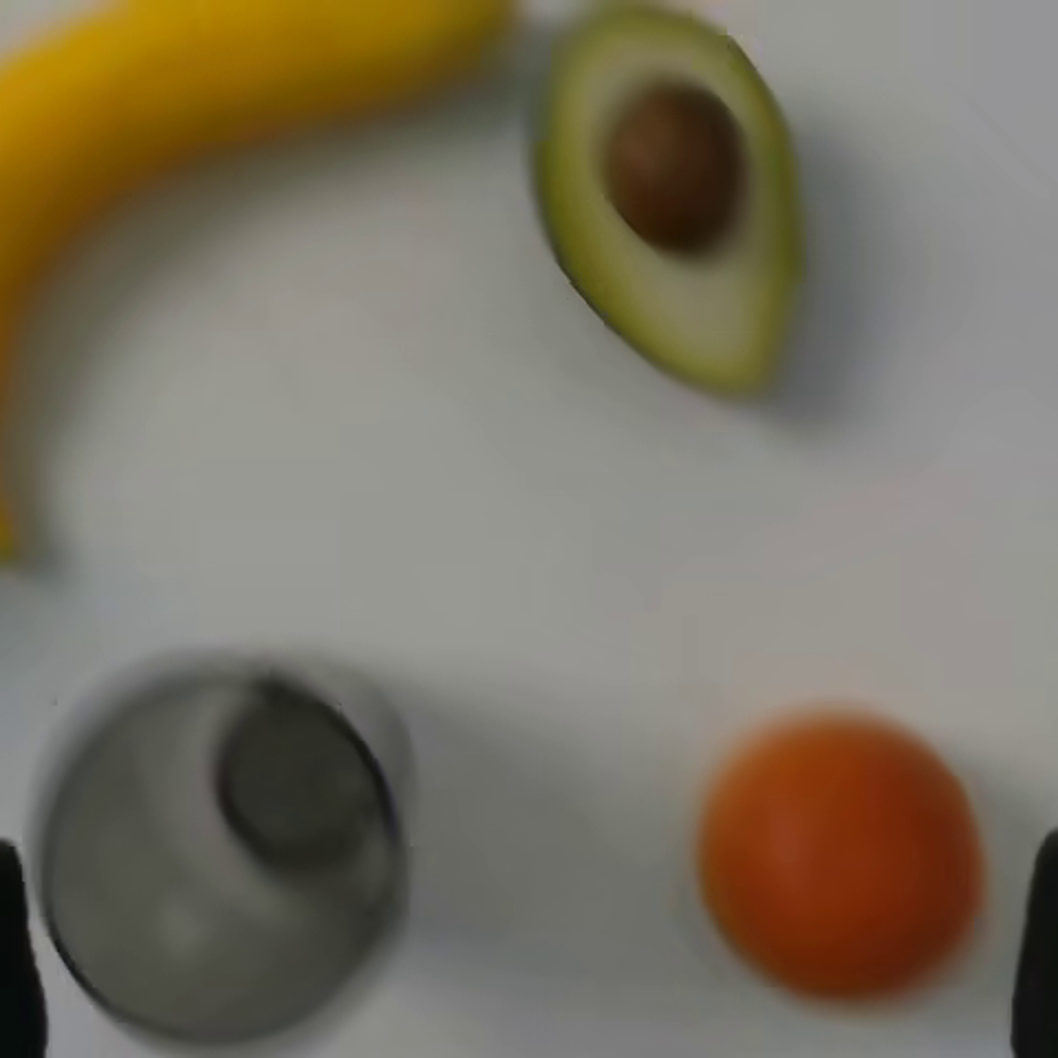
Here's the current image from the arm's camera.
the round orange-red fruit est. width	6.7 centimetres.
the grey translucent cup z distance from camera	29.9 centimetres.
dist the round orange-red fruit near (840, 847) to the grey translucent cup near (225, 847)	14.1 centimetres.
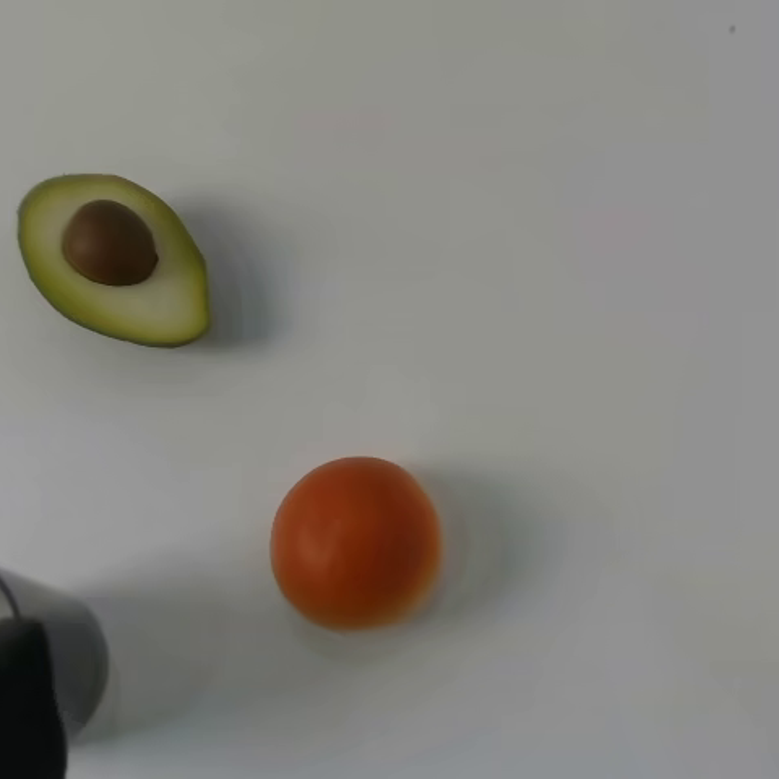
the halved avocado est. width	7.3 centimetres.
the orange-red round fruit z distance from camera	36.0 centimetres.
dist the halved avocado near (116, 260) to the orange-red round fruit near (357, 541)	15.7 centimetres.
